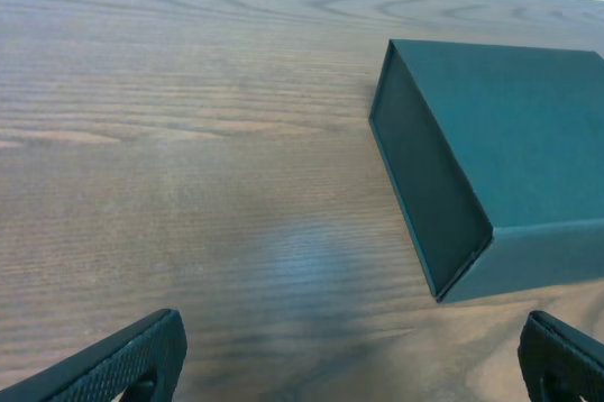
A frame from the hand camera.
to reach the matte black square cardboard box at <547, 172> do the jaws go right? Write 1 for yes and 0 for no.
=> 1
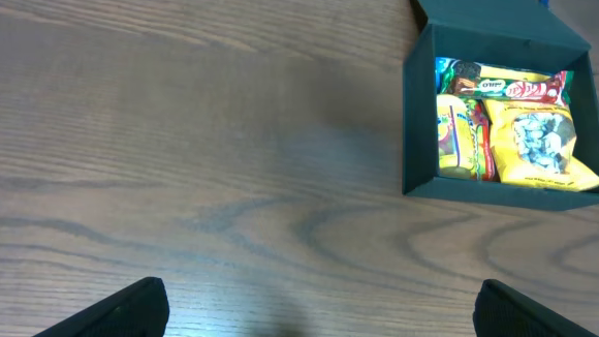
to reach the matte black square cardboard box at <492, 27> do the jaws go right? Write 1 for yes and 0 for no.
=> 1
